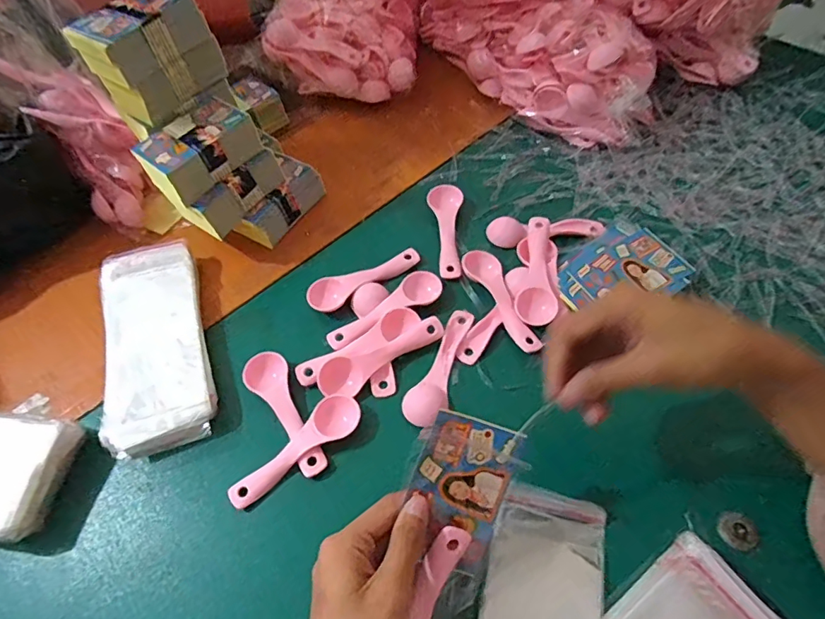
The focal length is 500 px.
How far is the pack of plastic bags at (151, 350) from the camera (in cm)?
43.5
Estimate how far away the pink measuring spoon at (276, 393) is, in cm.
40.3
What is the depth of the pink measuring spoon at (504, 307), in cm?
44.7
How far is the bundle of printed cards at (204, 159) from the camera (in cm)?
45.3
